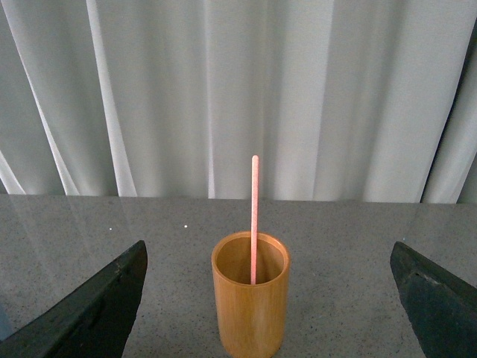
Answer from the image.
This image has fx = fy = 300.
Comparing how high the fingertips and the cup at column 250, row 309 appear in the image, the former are higher.
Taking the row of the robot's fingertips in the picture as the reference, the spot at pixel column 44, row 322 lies below it.
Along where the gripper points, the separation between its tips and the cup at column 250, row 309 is 4.6 inches.
